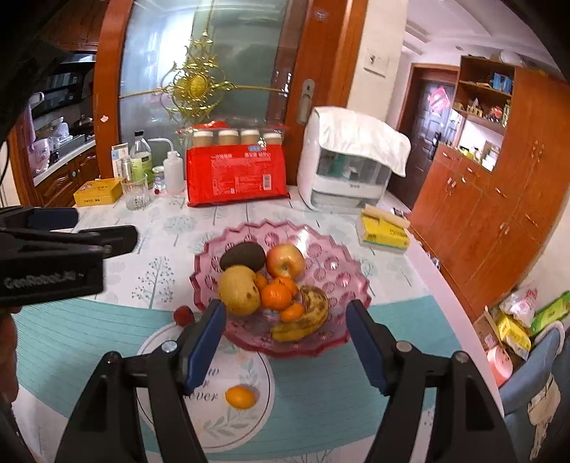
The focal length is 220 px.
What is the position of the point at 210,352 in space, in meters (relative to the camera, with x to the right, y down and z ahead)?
(-0.035, 0.049, 0.087)

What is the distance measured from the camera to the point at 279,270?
361 mm

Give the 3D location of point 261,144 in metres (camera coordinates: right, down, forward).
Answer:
(-0.067, -0.277, 0.550)

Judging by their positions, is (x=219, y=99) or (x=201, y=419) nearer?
(x=201, y=419)

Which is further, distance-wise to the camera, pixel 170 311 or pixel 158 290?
pixel 158 290

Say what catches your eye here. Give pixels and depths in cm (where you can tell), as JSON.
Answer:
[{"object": "pink glass fruit bowl", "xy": [331, 260]}, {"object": "lychee", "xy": [184, 314], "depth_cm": 28.1}]

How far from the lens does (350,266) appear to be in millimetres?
372

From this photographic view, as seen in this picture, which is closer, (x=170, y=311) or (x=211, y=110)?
(x=170, y=311)

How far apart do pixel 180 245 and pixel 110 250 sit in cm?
35.9

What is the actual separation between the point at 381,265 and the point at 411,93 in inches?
126.28

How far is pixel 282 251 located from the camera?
0.36 metres

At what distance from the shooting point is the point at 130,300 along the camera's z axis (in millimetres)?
300

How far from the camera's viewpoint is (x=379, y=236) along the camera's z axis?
19.84 inches

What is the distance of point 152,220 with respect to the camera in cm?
47.8

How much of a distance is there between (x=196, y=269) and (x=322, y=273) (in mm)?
221

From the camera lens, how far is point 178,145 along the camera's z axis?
0.64 metres

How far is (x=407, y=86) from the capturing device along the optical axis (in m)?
2.15

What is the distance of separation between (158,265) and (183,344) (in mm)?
362
